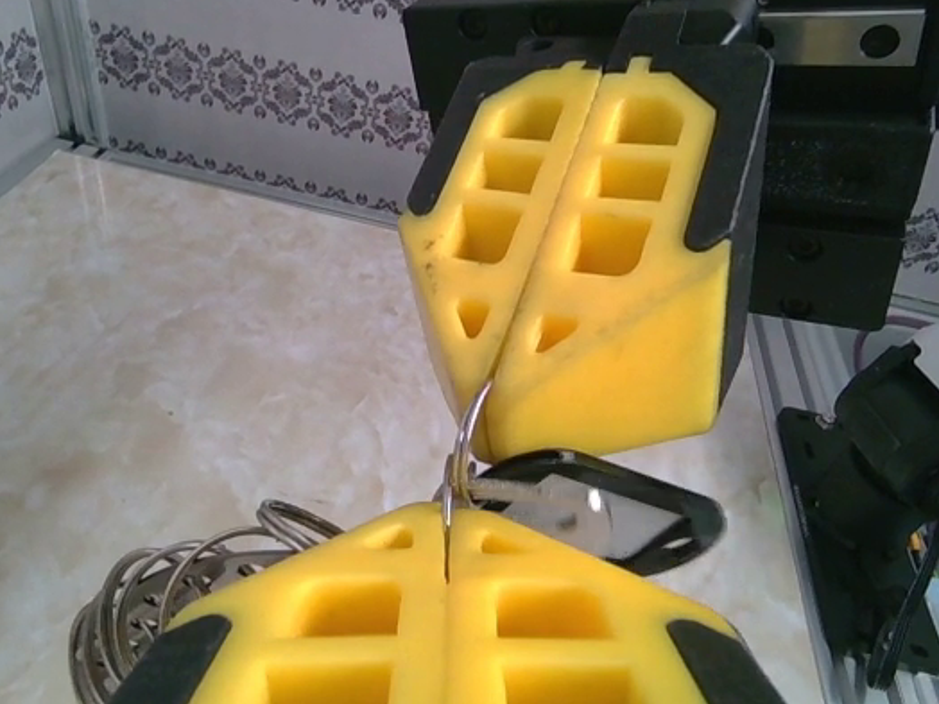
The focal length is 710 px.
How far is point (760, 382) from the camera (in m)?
0.607
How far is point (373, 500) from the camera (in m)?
0.465
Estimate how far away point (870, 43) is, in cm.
12.4
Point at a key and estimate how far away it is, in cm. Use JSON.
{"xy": [663, 523], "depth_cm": 9.9}
